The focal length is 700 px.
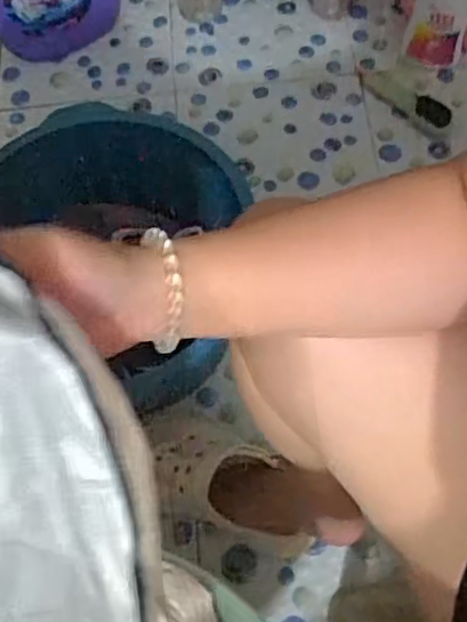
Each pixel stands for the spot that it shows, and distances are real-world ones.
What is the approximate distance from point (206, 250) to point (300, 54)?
2.906ft

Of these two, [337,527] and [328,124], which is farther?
[328,124]

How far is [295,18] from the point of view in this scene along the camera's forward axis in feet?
3.75

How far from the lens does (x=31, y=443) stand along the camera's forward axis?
31.4cm

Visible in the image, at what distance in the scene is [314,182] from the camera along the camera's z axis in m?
1.03

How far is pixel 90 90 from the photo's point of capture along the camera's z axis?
1.11m

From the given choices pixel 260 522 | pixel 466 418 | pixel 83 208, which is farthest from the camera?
pixel 83 208

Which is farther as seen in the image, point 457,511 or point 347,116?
point 347,116

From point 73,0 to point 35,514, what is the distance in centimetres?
93.2

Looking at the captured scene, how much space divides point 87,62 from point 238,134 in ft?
0.97

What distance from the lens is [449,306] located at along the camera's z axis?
1.249ft

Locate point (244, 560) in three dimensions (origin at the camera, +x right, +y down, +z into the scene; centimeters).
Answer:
(1.2, 28.7, 82.5)

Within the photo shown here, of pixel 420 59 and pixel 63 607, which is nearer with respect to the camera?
pixel 63 607

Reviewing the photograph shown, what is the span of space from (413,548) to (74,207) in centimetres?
58.5

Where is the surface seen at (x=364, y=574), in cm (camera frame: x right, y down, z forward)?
(15.2, 30.5, 84.0)

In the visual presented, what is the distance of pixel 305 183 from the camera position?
1.03 m

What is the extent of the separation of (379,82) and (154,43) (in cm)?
38.0

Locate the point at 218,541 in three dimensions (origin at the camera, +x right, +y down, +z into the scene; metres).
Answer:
(-0.019, 0.269, 0.836)

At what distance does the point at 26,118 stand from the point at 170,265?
0.88 metres

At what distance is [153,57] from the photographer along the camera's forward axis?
113.0 cm

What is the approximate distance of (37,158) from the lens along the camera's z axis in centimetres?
82.2

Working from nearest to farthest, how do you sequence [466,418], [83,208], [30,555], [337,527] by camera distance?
[30,555] → [466,418] → [337,527] → [83,208]

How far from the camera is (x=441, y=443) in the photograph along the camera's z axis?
1.392 feet
